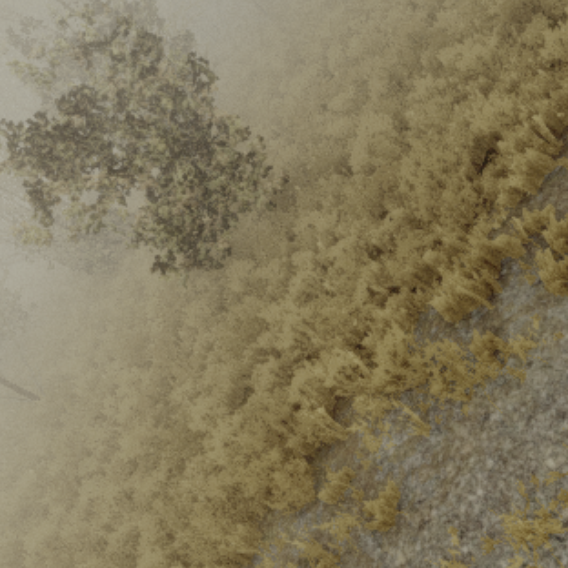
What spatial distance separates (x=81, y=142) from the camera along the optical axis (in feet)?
25.8

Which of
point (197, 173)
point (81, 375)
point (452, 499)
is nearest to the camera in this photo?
point (452, 499)

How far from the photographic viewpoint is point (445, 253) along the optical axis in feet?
20.8

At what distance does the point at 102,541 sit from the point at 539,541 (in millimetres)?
6944

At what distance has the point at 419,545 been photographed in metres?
4.52

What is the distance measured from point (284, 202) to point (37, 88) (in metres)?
9.02

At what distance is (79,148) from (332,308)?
407 centimetres

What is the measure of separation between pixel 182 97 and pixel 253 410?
5.23 meters

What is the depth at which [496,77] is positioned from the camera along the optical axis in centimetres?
778

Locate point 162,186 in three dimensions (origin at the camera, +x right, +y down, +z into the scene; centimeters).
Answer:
(-183, -153, 916)

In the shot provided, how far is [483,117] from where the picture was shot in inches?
255

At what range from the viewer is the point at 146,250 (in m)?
16.8

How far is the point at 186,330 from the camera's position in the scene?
34.5 ft

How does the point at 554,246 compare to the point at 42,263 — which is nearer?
the point at 554,246

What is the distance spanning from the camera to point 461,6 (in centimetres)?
946

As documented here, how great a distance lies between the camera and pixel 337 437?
5938 mm

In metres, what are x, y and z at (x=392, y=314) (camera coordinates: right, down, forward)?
(1.20, 0.31, 6.27)

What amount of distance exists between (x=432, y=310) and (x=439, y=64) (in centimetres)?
499

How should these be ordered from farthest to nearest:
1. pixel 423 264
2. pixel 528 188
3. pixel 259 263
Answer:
pixel 259 263 → pixel 423 264 → pixel 528 188

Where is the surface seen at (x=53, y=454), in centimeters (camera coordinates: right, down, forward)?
(-458, 339, 1241)

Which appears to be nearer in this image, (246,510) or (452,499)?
(452,499)

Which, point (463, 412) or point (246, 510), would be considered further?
point (246, 510)

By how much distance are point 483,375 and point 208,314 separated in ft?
20.2
